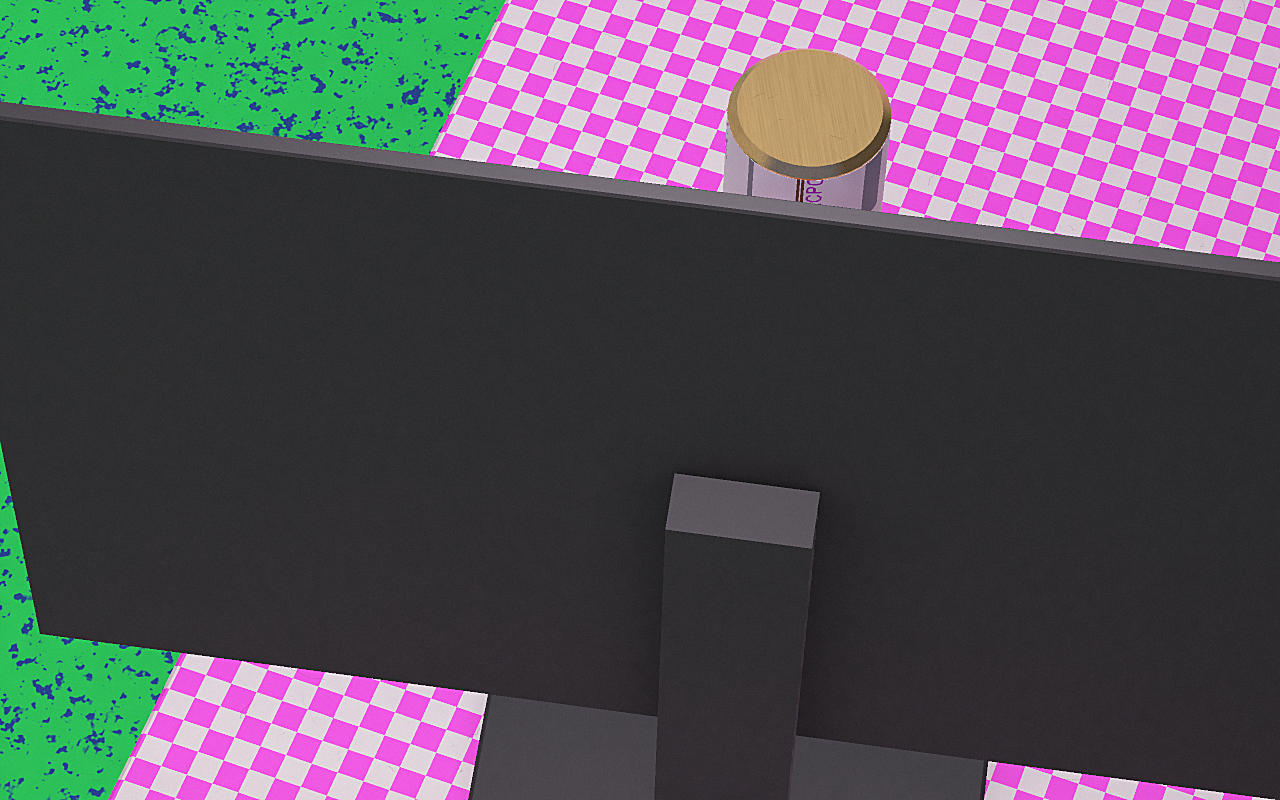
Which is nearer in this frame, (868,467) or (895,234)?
(895,234)

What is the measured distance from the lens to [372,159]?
1.43 metres

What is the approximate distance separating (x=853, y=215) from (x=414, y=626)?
0.35m

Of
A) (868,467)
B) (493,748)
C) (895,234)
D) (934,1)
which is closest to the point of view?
(895,234)

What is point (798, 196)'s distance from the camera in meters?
1.87

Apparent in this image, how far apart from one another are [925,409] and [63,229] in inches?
12.47

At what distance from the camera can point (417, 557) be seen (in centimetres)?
164.5

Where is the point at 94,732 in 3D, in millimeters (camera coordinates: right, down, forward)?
(-376, 229, 2874)

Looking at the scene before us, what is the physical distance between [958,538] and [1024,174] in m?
0.45

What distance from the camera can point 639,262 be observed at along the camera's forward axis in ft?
4.78

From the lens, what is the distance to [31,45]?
10.508 ft

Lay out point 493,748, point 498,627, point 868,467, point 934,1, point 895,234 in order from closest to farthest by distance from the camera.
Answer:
point 895,234 < point 868,467 < point 498,627 < point 493,748 < point 934,1

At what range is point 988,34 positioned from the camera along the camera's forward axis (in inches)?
80.25

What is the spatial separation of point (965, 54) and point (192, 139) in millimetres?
678

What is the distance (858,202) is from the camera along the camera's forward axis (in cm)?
188.5

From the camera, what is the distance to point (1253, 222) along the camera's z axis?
6.491 ft

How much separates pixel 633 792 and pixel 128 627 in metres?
0.23

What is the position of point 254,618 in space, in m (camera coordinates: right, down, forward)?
(-0.158, 0.089, 1.704)

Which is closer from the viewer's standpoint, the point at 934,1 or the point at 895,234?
the point at 895,234

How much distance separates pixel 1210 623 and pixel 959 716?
132 mm

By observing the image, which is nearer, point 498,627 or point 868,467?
point 868,467

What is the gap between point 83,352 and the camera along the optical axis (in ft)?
5.10

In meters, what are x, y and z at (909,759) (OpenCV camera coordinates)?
(0.117, 0.156, 1.805)
